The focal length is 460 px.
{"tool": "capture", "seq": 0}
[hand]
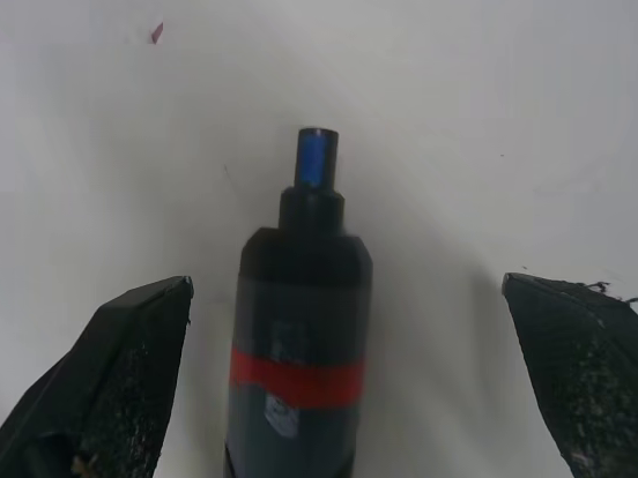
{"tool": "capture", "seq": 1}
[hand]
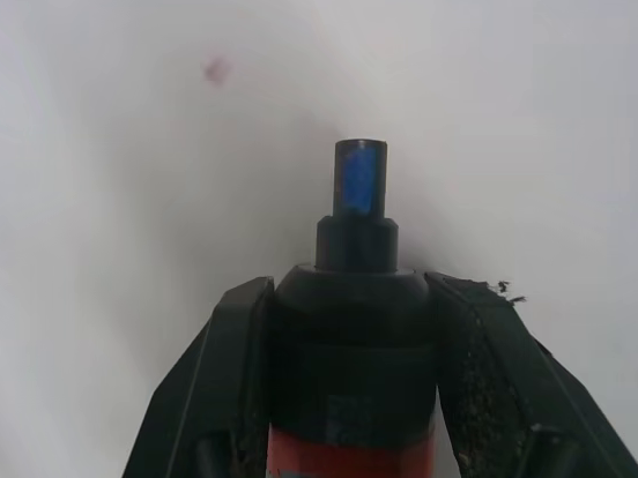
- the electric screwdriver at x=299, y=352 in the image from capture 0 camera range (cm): 10.0
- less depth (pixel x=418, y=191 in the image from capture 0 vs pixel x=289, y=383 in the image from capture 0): pixel x=289, y=383 in the image from capture 0
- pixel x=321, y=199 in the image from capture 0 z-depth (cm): 10.9
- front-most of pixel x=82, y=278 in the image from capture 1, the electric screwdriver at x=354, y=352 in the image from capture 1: electric screwdriver at x=354, y=352 in the image from capture 1
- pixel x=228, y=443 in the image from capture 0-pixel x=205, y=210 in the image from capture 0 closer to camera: pixel x=228, y=443 in the image from capture 0
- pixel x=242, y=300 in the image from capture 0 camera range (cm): 10.7
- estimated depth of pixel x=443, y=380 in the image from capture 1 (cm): 8.7
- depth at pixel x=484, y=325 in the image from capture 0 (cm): 12.3
